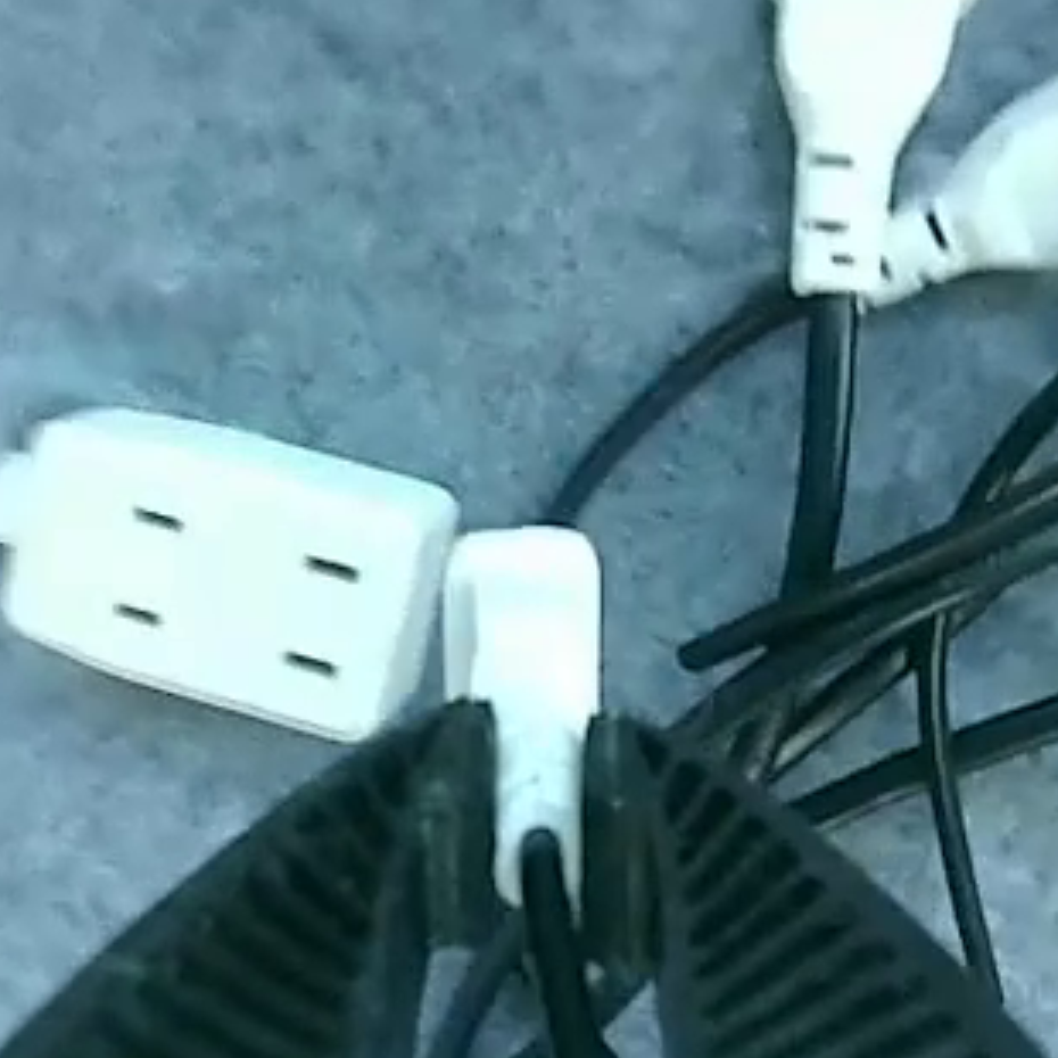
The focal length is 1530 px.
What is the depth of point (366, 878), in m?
0.108
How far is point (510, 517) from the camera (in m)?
0.207
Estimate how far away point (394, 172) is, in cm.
20.4
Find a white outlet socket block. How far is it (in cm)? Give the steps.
Location: (233, 558)
Edge pixels: (167, 690), (241, 431)
Apparent size = sqrt((241 - 167)^2 + (690 - 431)^2) = 269 px
Real size ≈ 3.5 cm
Distance from the camera = focal length * real size / apparent size = 1530 * 3.5 / 269 = 19.9 cm
